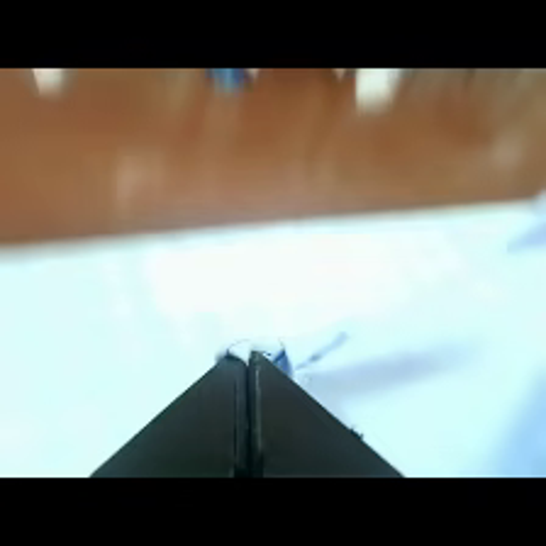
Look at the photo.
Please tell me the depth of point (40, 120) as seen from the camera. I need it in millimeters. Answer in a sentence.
Point (40, 120) is at a depth of 989 millimeters.

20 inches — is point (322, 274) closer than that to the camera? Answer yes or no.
no

